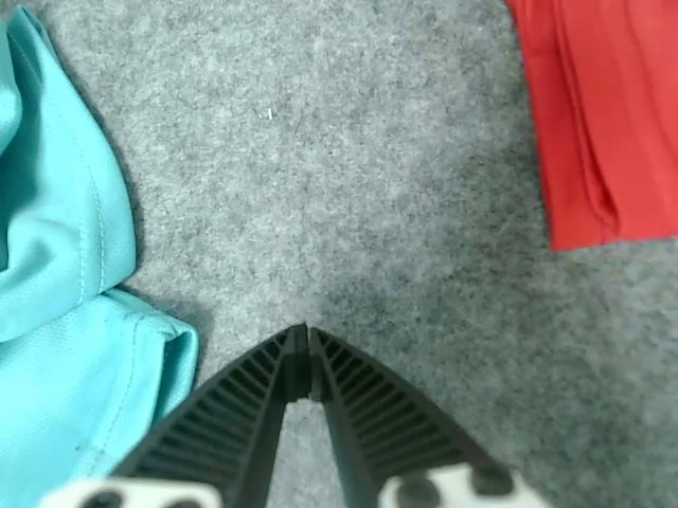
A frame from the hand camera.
Of the two, pixel (150,87) and pixel (317,370), the farther is pixel (150,87).
In this image, the depth of the speckled grey cloth located at (371,159) is roughly 15.3 cm.
In this image, the depth of pixel (296,489) is roughly 14.0 cm.
In the real scene, pixel (232,37) and the speckled grey cloth located at (371,159) are separated by 6.7 cm, point to point.
The nearer to the camera, of pixel (569,165) and pixel (232,37), is pixel (569,165).
From the lens, pixel (271,205) is about 15.5 cm away.
